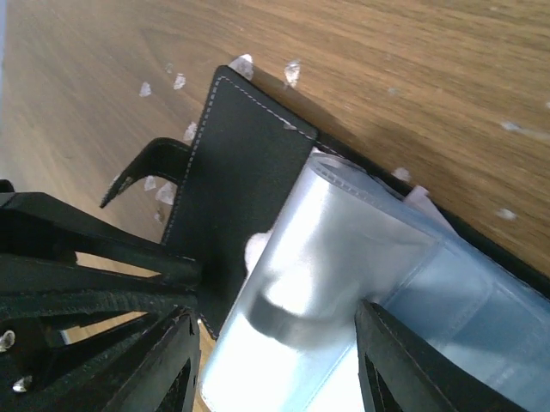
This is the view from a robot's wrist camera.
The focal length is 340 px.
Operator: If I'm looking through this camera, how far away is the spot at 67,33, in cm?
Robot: 26.1 cm.
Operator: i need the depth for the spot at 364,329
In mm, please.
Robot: 90 mm.
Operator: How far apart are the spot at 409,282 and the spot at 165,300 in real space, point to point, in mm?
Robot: 86 mm.
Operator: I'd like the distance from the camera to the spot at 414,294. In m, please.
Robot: 0.088 m.
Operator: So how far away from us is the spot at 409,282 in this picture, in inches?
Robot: 3.5 in.
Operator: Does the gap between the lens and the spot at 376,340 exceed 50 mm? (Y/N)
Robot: Y.
